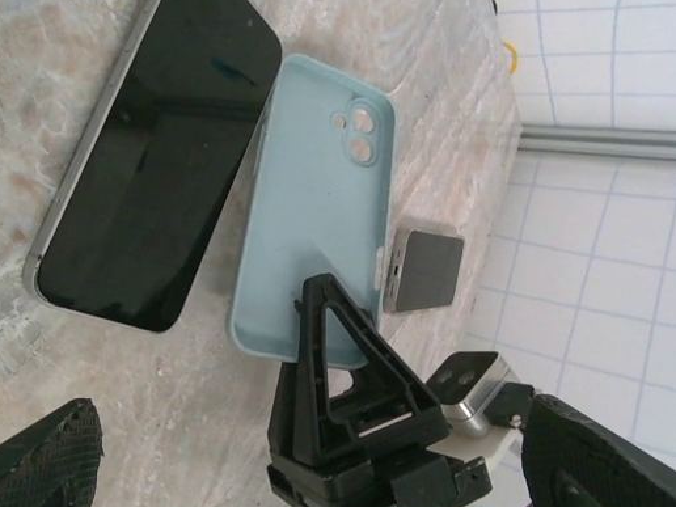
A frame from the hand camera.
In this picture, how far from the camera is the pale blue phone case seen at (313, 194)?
The pale blue phone case seen at (313, 194) lies at roughly 0.257 m from the camera.
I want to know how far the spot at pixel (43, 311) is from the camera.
The distance from the camera to the spot at pixel (43, 311) is 0.174 m.
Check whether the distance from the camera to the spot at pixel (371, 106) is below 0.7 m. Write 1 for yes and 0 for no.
1
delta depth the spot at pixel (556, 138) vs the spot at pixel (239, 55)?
The extra depth of the spot at pixel (556, 138) over the spot at pixel (239, 55) is 0.518 m.
